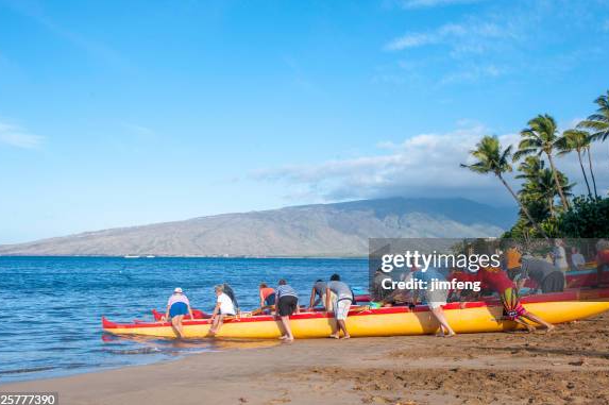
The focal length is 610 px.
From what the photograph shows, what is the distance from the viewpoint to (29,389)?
343 inches

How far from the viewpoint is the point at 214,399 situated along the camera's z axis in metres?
7.37

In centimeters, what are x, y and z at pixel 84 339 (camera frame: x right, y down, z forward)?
(-557, 347, 1544)

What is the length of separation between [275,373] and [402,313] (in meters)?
5.22

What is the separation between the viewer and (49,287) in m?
42.5

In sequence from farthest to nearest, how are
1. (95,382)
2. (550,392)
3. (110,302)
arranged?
1. (110,302)
2. (95,382)
3. (550,392)

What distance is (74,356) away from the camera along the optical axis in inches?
497

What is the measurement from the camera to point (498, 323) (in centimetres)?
1323

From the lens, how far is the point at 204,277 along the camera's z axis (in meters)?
64.3

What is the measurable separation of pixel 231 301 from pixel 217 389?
293 inches

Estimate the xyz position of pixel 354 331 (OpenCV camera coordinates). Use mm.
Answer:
(1145, 2946, 13893)

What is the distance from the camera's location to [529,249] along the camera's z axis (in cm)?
1994

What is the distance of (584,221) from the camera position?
29.0 m

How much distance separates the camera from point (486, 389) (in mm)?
7128

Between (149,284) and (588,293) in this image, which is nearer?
(588,293)

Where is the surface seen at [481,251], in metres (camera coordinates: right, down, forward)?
(4.81, 1.33, 16.39)

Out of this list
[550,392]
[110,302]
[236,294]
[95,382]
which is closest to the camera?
[550,392]

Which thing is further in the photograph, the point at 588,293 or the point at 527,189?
the point at 527,189

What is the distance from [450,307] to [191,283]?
4133 centimetres

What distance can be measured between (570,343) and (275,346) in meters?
5.95

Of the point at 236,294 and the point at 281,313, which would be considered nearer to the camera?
the point at 281,313

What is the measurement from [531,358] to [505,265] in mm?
4634

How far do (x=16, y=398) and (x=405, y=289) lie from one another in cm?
900
